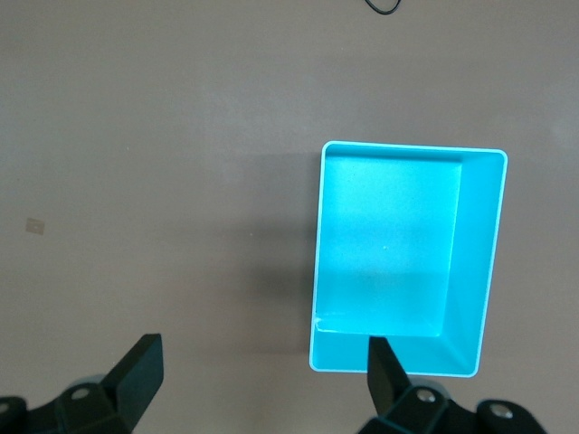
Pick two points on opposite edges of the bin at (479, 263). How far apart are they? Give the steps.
True size ≈ 25.2 cm
Edges: (316, 255), (492, 265)
Size in the image = √((492 − 316)² + (265 − 255)²) = 176 px
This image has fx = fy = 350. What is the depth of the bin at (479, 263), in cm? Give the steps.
Distance from the camera = focal length × true size / size in the image = 350 × 25.2 / 176 = 50.1 cm
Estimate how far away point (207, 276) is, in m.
0.572
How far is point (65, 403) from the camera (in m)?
0.101
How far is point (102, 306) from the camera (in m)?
0.581
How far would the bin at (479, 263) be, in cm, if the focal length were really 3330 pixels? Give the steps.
Distance from the camera = focal length × true size / size in the image = 3330 × 25.2 / 176 = 476.8 cm
